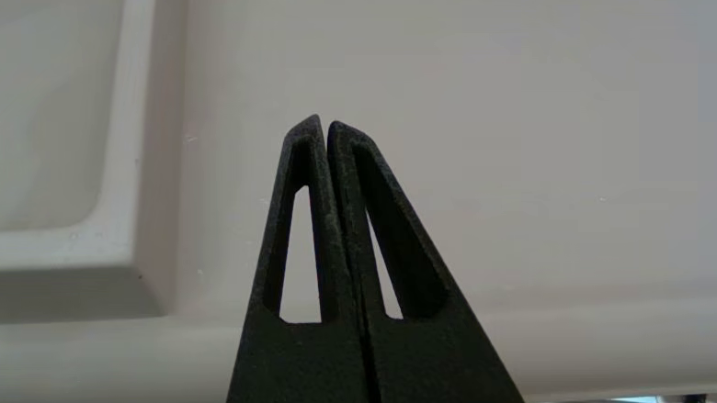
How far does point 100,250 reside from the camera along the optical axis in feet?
0.629

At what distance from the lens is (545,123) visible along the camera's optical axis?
29.4cm

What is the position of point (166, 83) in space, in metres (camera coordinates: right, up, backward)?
(-0.087, 0.053, -0.256)

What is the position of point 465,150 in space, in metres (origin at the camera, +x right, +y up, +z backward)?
(0.049, 0.024, -0.283)

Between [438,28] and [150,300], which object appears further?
[438,28]

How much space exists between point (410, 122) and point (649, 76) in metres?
0.128

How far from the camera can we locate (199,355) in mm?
234

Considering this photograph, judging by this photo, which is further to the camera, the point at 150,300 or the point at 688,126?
the point at 688,126

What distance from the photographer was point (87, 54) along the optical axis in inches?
12.14

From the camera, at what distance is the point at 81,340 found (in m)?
0.230

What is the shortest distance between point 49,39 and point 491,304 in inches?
11.03

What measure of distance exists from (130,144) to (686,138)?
0.255 meters

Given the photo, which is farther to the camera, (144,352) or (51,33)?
(51,33)

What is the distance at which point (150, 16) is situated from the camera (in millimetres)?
241

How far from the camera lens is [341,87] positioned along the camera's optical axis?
29.1 cm

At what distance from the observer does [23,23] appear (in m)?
0.332

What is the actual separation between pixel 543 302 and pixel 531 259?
0.019 meters
